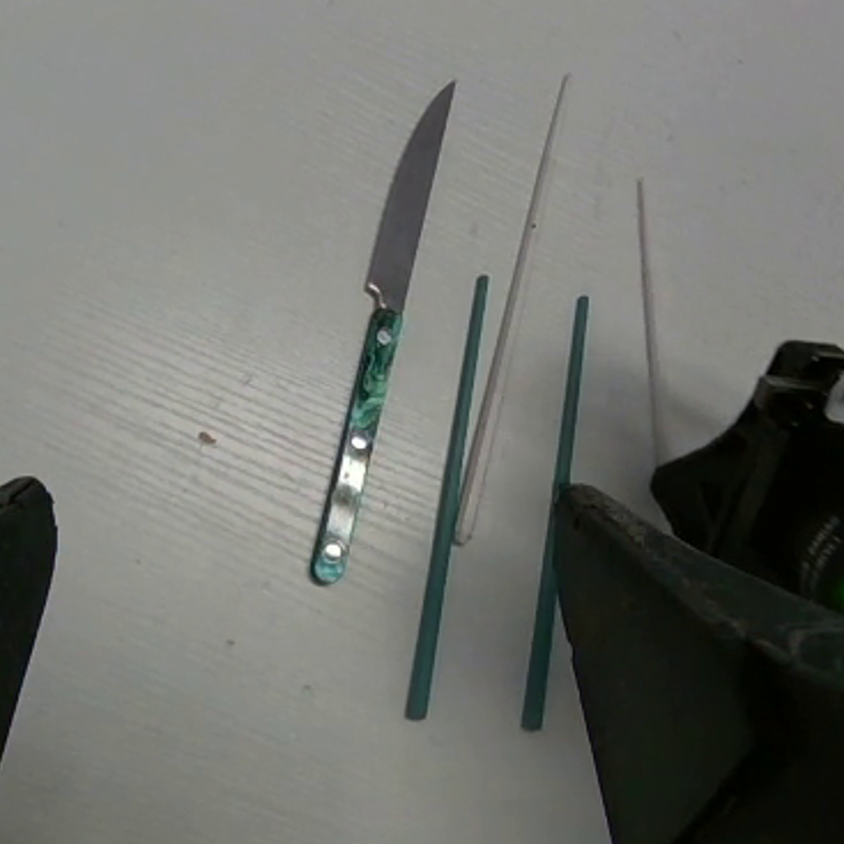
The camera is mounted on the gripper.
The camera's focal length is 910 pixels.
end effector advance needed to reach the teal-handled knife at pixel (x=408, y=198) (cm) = 24.1
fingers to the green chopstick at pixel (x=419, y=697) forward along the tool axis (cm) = 5.2
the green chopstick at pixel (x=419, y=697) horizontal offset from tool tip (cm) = right by 3.9
